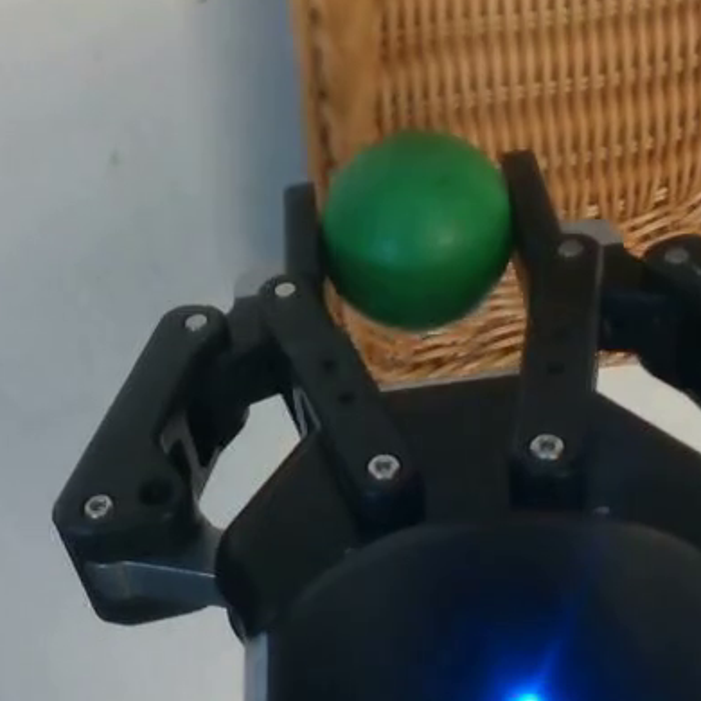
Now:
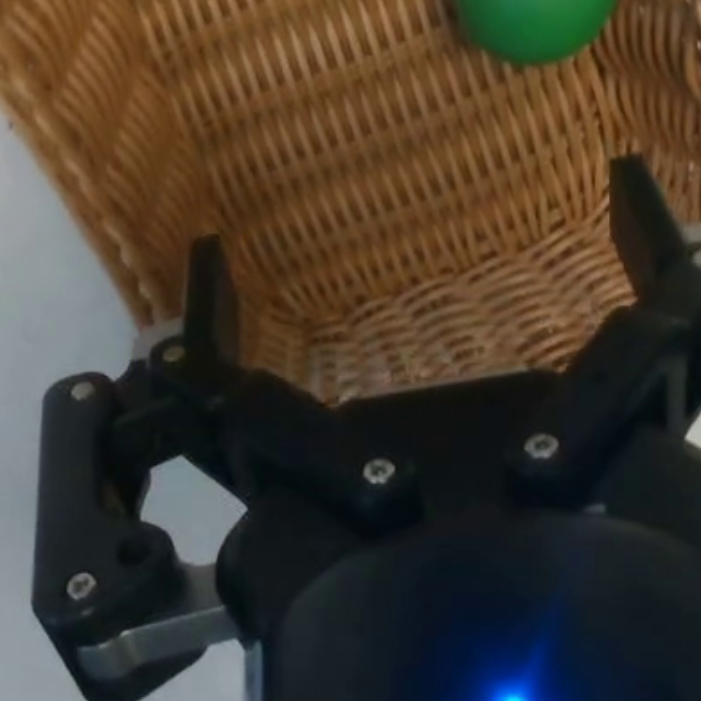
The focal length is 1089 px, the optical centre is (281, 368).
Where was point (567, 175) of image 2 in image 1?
[684, 159]
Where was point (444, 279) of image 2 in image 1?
hidden
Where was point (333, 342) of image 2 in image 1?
hidden
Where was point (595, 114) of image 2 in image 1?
out of view
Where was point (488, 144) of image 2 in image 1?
[628, 116]
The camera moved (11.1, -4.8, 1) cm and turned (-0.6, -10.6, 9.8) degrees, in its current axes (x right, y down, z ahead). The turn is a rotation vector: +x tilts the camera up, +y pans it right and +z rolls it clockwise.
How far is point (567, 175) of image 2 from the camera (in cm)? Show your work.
Same point in image 1: (684, 159)
Lens distortion: small
With the camera's turn undone = (684, 159) rotated by (0.6, 10.6, -9.8) degrees = (885, 38)
Shift in x = 885 - 567 = 318 px
Pixels from centre = 885 - 281 = 604 px
Depth = (focal length × move right - pixels from centre × move ahead) / shift = (1089 × 11.1 - 604 × 1) / 318 = (12087.9 - 604) / 318 = 11483.9 / 318 = 36.1 cm
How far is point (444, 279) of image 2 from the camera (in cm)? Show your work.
Same point in image 1: hidden, so can't triangulate
Estimated depth ≈ 39.4 cm
